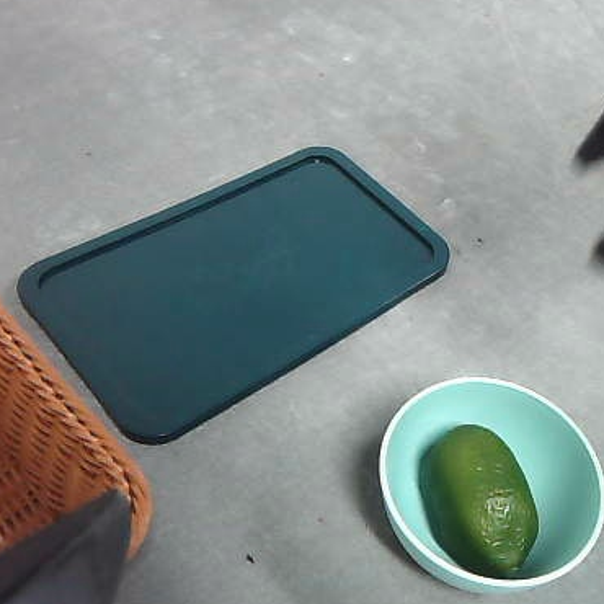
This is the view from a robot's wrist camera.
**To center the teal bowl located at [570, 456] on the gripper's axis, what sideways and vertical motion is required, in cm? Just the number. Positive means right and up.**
[+10.0, -14.2]

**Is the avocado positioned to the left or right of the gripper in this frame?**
right

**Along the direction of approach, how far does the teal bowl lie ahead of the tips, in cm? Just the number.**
26.0

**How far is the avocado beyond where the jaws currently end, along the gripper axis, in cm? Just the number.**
22.7

